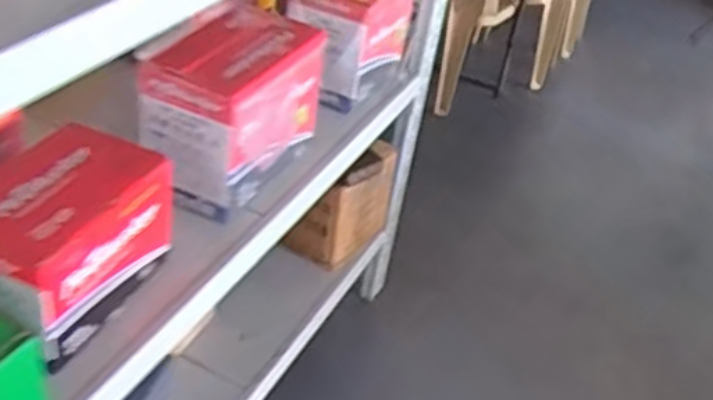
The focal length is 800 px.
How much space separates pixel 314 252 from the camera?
1803 millimetres

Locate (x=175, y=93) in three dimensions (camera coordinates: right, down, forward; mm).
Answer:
(-274, -161, 1190)

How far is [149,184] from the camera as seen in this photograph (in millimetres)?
1086

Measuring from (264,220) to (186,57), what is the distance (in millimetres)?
293

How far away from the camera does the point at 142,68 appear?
1.230 m

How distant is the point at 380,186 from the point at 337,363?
17.90 inches

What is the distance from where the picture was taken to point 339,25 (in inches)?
61.98

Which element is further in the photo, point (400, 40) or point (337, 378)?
point (337, 378)

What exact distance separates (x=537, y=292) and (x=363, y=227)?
926 millimetres

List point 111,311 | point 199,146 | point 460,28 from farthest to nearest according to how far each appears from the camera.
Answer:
point 460,28
point 199,146
point 111,311

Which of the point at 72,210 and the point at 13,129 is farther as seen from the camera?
the point at 13,129

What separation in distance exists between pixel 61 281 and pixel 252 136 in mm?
409

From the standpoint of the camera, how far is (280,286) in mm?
1777

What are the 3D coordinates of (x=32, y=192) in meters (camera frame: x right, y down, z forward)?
(-0.424, -0.010, 1.013)

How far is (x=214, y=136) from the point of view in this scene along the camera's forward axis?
121.7cm

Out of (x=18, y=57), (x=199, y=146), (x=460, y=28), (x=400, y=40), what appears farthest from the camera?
(x=460, y=28)

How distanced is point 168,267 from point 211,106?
25.4 cm

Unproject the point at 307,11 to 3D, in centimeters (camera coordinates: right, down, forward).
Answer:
(-9.5, -36.5, 154.1)

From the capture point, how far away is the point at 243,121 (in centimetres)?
121.6

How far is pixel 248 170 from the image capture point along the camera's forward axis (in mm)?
1285

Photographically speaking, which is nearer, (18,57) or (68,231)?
(18,57)

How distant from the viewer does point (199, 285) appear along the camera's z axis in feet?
3.863

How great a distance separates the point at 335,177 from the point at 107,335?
0.555 metres
